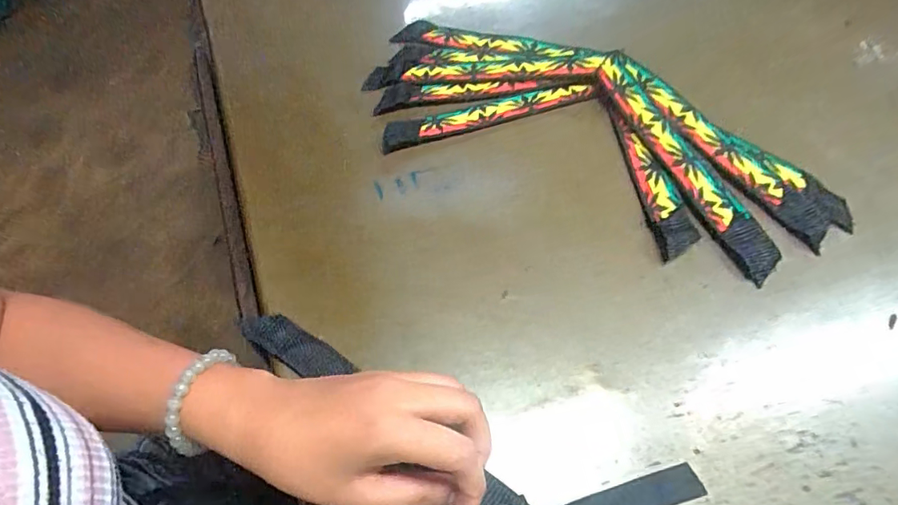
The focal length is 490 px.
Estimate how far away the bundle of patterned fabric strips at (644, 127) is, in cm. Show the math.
Edge pixels: (390, 41), (853, 222)
True size: about 39.3 cm
Size in pixels = sqrt((853 - 390)^2 + (222 - 41)^2) = 497 px
Distance = focal length * true size / size in pixels = 490 * 39.3 / 497 = 38.7 cm
